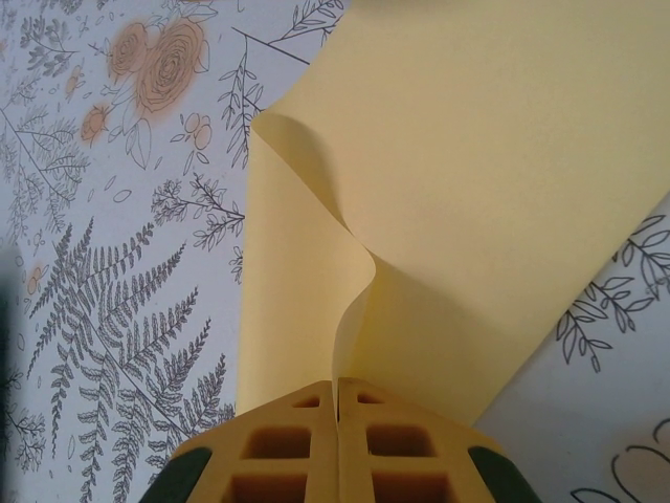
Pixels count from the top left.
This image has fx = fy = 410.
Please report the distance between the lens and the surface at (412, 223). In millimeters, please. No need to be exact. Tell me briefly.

The depth of the surface at (412, 223) is 95mm.

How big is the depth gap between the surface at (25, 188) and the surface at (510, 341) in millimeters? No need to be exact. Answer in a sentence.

The depth gap between the surface at (510, 341) and the farther surface at (25, 188) is 148mm.

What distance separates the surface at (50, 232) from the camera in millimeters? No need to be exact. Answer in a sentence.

The camera sees the surface at (50, 232) at a depth of 201mm.

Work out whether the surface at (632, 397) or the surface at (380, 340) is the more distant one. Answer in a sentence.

Between the surface at (632, 397) and the surface at (380, 340), the one lying at greater depth is the surface at (380, 340).

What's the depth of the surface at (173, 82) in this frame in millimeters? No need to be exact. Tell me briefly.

The surface at (173, 82) sits 168mm from the camera.

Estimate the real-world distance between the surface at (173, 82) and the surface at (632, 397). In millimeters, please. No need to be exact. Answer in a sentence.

Taking depth into account, the surface at (173, 82) and the surface at (632, 397) are 180mm apart.

